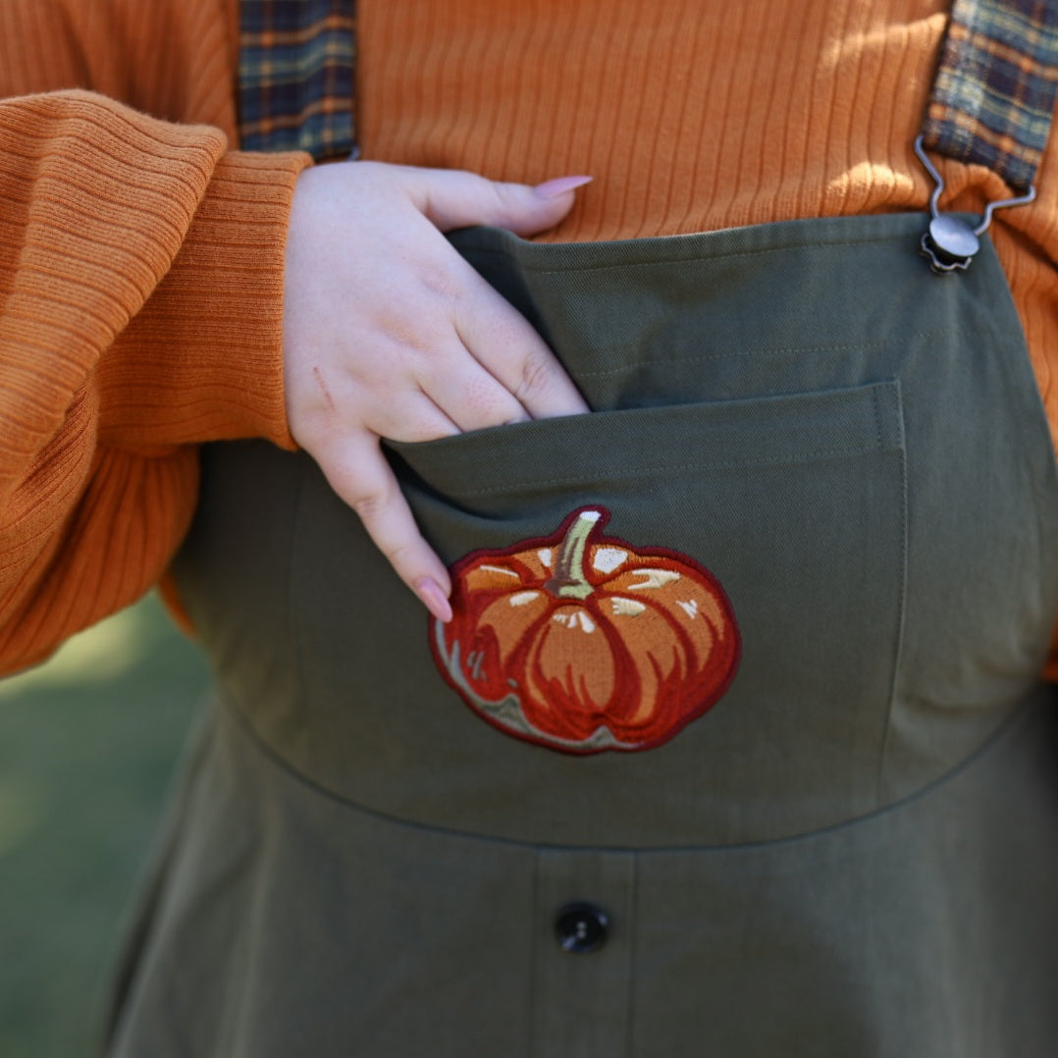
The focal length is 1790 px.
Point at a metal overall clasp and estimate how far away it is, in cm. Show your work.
Pixel: (952, 229)
Opposite edges: (922, 136), (953, 271)
Size in pixels = sqrt((953 - 922)**2 + (271 - 136)**2) = 139 px
Physical size ~ 4.4 cm
Distance from the camera = focal length * physical size / size in pixels = 1790 * 4.4 / 139 = 56.7 cm
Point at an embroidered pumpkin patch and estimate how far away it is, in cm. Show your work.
Pixel: (587, 638)
Opposite edges: (435, 627), (737, 651)
Size in pixels = sqrt((737 - 435)**2 + (651 - 627)**2) = 303 px
Physical size ~ 9.7 cm
Distance from the camera = focal length * physical size / size in pixels = 1790 * 9.7 / 303 = 57.3 cm
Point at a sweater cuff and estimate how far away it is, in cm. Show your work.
Pixel: (211, 321)
Opposite edges: (164, 444), (279, 153)
Size in pixels = sqrt((279 - 164)**2 + (444 - 153)**2) = 313 px
Physical size ~ 9.8 cm
Distance from the camera = focal length * physical size / size in pixels = 1790 * 9.8 / 313 = 56.0 cm
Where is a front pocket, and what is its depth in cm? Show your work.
Pixel: (751, 538)
Opposite edges: (392, 445), (891, 673)
Size in pixels = sqrt((891 - 392)**2 + (673 - 445)**2) = 549 px
Physical size ~ 17.2 cm
Distance from the camera = focal length * physical size / size in pixels = 1790 * 17.2 / 549 = 56.1 cm
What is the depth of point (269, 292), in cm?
55.6
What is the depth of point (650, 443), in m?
0.558
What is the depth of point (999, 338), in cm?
56.8
